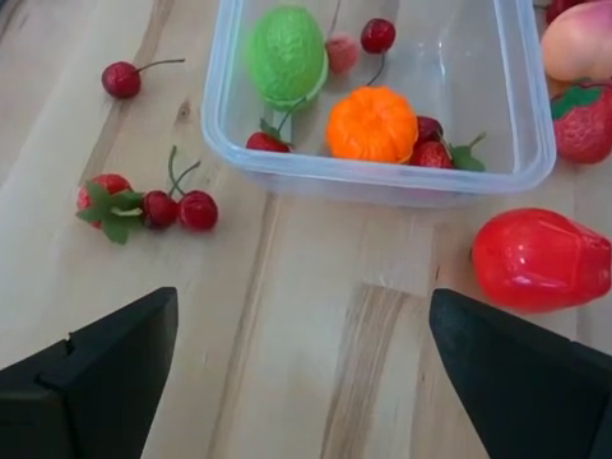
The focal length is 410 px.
The camera depth at the surface at (209, 400) is 21cm.
The range from the camera to the surface at (66, 249) is 23cm.
Out of the surface at (217, 378) and the surface at (134, 55), closest to the camera is the surface at (217, 378).
The depth of the surface at (441, 199) is 25cm.
The camera's distance to the surface at (311, 111) comes out to 28cm.
The surface at (245, 142) is at a depth of 27cm.
As the crow flies, the surface at (217, 378) to the surface at (311, 111) is 18cm.
